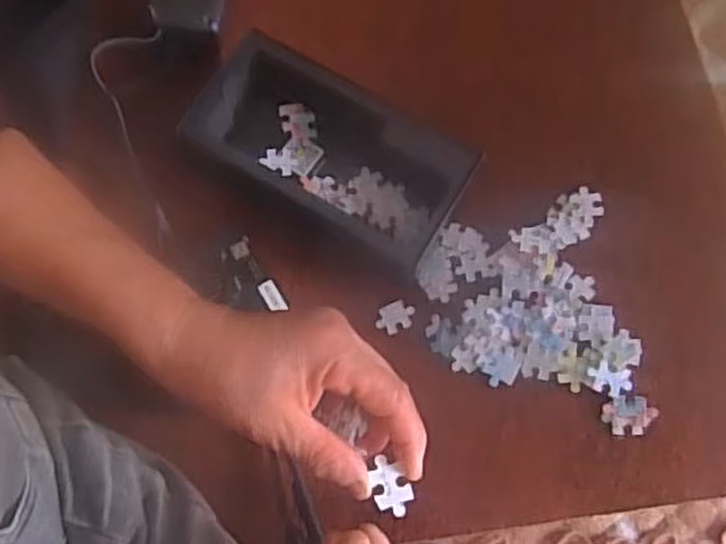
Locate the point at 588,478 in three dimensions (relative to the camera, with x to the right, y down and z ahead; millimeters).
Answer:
(134, 123, 448)

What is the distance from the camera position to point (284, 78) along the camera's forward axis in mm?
551

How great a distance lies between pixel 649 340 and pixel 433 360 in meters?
0.136

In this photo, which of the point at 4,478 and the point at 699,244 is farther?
the point at 699,244

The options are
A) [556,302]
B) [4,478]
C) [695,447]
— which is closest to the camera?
[4,478]

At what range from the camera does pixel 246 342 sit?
0.348 meters

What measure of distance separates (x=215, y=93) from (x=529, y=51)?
245mm

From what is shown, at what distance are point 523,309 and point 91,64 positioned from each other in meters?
0.329

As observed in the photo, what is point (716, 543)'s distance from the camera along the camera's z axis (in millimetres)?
454

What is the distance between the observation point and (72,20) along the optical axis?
486 millimetres

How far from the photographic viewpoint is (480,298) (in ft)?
1.649

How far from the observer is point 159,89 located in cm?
51.9

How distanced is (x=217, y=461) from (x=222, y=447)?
11 mm

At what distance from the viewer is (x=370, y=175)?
20.69 inches

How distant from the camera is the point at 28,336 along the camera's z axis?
0.493 meters

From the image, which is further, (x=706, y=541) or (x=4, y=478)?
(x=706, y=541)

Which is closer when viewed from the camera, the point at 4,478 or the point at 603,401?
the point at 4,478

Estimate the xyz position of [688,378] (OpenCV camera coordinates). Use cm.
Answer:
(19.8, 6.5, 46.3)

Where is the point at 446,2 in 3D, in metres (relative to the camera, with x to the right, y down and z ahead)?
(0.067, -0.217, 0.615)

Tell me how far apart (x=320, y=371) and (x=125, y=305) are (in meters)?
0.096

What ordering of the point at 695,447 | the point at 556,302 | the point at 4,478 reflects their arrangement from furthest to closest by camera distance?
1. the point at 556,302
2. the point at 695,447
3. the point at 4,478

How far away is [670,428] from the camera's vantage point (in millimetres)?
452

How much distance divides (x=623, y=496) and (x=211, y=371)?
0.846ft
